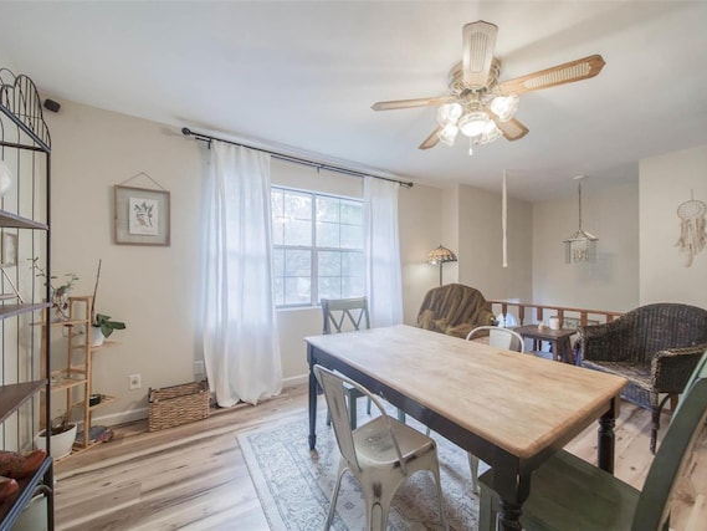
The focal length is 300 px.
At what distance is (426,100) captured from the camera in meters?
1.63

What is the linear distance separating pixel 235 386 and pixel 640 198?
179 inches

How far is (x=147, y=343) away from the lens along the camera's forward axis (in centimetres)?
254

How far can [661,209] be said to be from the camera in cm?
293

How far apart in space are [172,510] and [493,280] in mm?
4522

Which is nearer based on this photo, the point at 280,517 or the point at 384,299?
the point at 280,517

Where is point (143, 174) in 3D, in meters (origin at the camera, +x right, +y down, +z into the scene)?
(-1.67, -0.73, 2.54)

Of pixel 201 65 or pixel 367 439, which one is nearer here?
pixel 367 439

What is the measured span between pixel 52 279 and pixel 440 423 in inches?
105

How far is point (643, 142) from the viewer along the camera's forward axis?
2.67 metres

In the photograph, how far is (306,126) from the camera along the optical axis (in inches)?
102

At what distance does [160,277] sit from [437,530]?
257 cm

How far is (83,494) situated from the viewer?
1717 mm

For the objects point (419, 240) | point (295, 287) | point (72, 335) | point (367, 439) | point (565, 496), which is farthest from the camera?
point (419, 240)

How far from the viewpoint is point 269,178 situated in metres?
2.93

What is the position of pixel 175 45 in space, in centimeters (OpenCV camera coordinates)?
(-95, -119, 170)

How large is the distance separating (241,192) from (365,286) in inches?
65.8

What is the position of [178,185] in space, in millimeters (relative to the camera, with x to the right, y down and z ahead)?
(-1470, -674, 2663)

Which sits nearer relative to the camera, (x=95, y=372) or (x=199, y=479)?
(x=199, y=479)

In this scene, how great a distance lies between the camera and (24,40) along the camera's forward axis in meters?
1.72

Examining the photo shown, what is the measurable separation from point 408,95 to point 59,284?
279cm

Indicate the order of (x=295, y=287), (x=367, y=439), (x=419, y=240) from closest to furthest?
(x=367, y=439) → (x=295, y=287) → (x=419, y=240)

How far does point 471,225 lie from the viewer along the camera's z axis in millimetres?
4377
